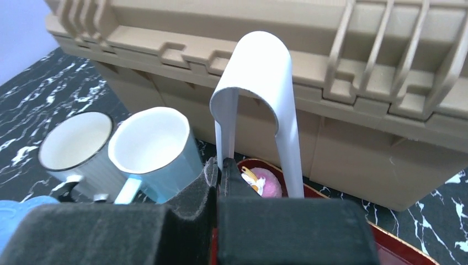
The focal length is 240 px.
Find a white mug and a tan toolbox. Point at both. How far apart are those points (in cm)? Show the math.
White mug: pixel (73, 159), depth ≈ 25.7 cm
Tan toolbox: pixel (377, 49), depth ≈ 12.5 cm
Difference in the image plane ≈ 26.0 cm
Depth difference = 25.7 - 12.5 = 13.2 cm
Total distance = √(difference in the image plane² + depth difference²) = √(26.0² + 13.2²) = 29.2 cm
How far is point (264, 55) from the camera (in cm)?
7.2
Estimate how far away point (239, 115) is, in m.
0.254
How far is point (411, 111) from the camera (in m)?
0.133
